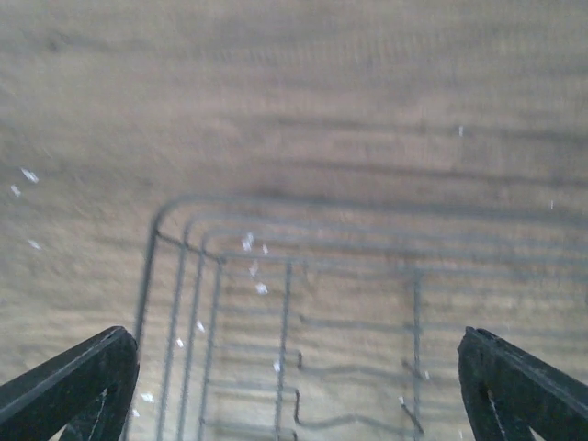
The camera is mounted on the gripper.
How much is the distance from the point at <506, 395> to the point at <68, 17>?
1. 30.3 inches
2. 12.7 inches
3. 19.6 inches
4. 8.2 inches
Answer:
3
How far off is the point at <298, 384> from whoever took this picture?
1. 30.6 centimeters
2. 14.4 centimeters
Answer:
1
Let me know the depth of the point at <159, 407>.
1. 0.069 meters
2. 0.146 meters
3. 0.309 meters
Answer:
3
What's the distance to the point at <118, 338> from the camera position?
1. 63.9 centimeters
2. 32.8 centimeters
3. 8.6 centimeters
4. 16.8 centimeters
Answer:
3
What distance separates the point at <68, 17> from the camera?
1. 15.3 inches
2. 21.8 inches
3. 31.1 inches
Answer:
1
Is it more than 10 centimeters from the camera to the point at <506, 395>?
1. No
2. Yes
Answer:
1
